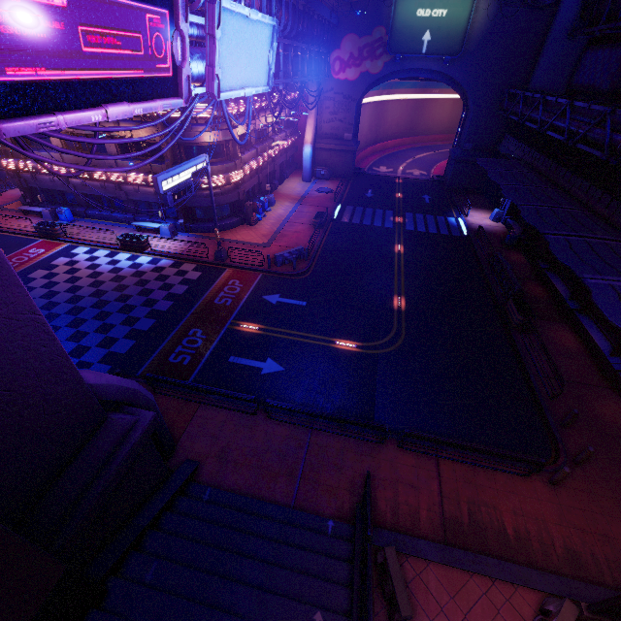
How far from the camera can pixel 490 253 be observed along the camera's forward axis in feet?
85.1

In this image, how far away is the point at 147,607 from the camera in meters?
7.08

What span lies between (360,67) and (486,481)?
4079cm

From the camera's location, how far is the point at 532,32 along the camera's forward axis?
30.3 metres

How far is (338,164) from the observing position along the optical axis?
40.9m

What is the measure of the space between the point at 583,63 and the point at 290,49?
2674cm

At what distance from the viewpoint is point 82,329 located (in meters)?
17.3

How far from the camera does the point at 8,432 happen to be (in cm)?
562

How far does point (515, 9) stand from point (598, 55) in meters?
9.39

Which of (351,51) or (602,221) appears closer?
(602,221)

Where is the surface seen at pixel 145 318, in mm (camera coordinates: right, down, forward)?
(-9682, 483, 18172)

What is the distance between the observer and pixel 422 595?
8906 mm

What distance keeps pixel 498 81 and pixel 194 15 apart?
34.9m

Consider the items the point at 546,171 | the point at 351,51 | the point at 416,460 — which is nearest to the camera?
the point at 416,460

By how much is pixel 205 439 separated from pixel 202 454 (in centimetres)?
63

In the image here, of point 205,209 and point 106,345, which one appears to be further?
point 205,209

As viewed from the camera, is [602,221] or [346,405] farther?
[602,221]

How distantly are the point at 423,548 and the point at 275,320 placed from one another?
1248 centimetres

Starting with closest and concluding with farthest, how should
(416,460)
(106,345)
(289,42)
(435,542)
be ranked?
(435,542)
(416,460)
(106,345)
(289,42)

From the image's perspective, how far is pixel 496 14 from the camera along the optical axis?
29.8 metres

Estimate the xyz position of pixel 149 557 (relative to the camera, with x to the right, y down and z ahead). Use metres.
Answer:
(-4.18, 6.43, 8.09)

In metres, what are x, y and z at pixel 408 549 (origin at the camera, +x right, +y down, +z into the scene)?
(3.07, 7.46, 9.68)

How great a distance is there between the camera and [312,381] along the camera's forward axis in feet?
49.3
